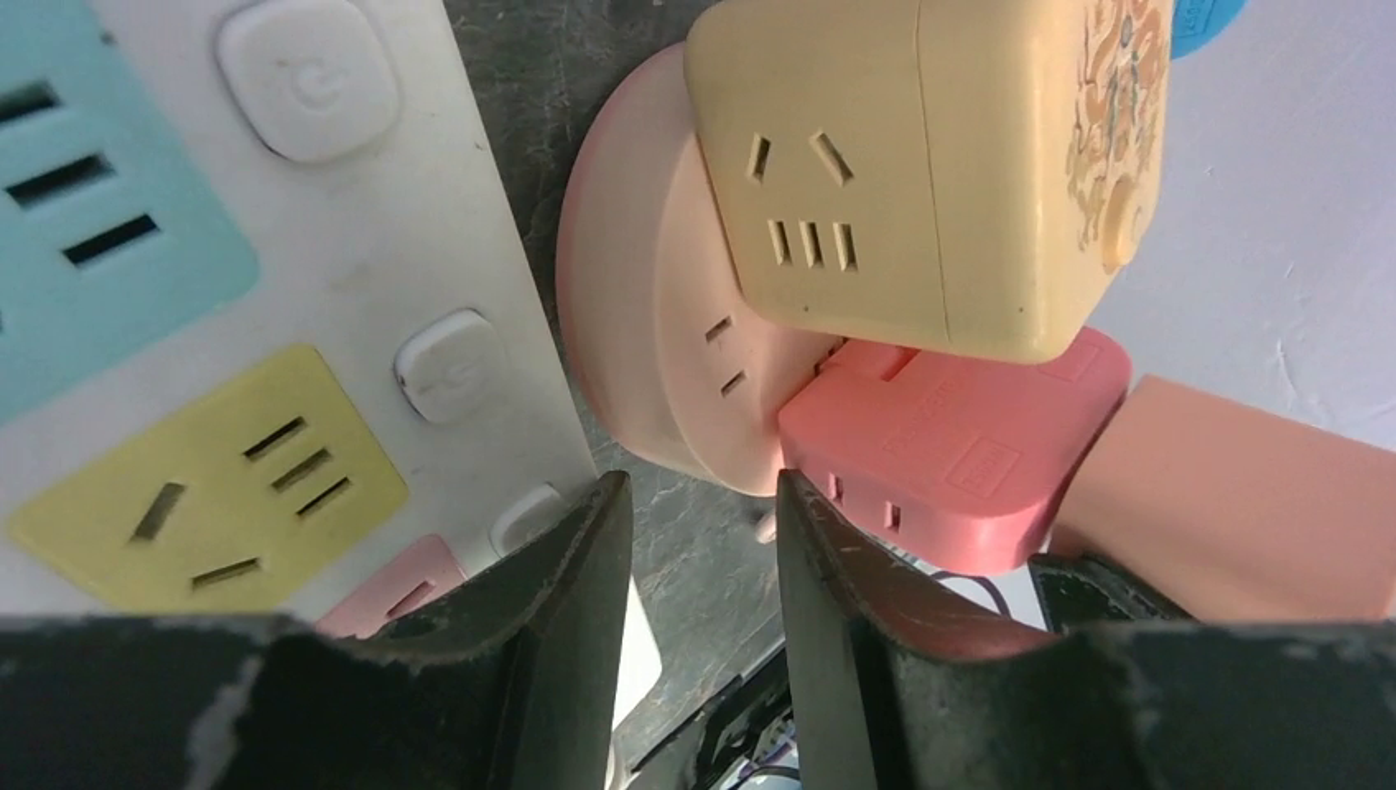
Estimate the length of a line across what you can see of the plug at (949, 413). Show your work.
Real size ≈ 5.5 cm
Edge pixels: (837, 352), (1068, 478)
Size in the image = √((1068 - 837)² + (478 - 352)²) = 263 px
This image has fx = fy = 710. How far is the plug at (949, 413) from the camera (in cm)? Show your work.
Distance from the camera = focal length × real size / size in the image = 710 × 5.5 / 263 = 14.8 cm
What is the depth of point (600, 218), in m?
0.13
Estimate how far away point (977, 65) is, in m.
0.08
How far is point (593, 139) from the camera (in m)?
0.13
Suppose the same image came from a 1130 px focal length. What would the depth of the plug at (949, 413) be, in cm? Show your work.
Distance from the camera = focal length × real size / size in the image = 1130 × 5.5 / 263 = 23.6 cm
